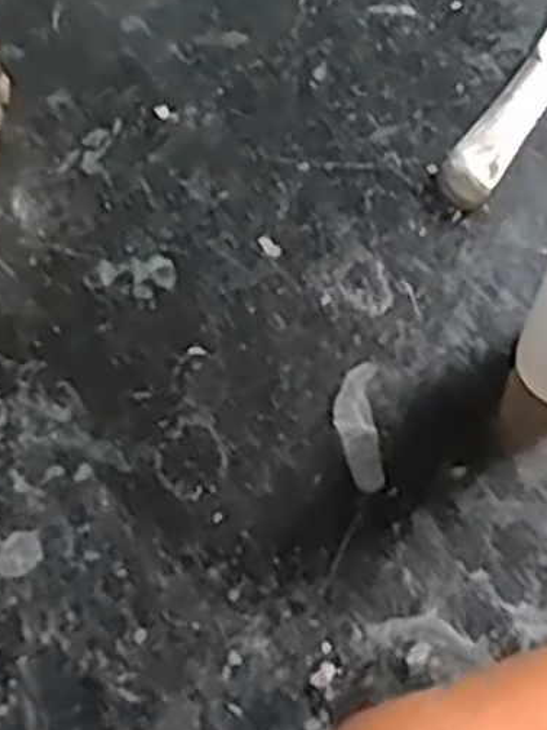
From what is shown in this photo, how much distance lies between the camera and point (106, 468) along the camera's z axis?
19.8 centimetres

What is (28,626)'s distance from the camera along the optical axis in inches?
7.49

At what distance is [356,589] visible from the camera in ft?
0.615

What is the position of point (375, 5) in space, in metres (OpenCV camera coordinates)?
(0.022, -0.079, 0.230)

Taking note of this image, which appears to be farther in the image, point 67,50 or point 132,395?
point 67,50

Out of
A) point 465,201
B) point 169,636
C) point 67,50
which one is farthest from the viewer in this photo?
point 67,50

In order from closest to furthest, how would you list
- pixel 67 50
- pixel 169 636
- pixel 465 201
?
pixel 169 636
pixel 465 201
pixel 67 50

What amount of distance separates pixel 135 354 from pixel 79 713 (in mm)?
61

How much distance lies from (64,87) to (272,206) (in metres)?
0.054

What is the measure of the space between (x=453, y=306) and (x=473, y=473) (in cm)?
3.2

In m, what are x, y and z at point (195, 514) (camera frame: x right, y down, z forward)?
(-0.013, 0.025, 0.193)

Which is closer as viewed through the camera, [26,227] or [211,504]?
[211,504]

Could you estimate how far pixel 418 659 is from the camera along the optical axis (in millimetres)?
182

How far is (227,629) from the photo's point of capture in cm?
18.6

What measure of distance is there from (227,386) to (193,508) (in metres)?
0.023

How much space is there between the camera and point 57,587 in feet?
0.628

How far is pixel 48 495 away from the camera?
0.197m

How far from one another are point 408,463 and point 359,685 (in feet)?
0.123

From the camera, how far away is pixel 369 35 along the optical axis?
0.228 metres

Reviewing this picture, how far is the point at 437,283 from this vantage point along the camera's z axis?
20.6 centimetres

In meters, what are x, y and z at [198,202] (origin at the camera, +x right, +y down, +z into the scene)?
(-0.015, -0.033, 0.218)

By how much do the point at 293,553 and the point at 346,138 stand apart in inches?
3.34

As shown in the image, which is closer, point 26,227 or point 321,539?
point 321,539
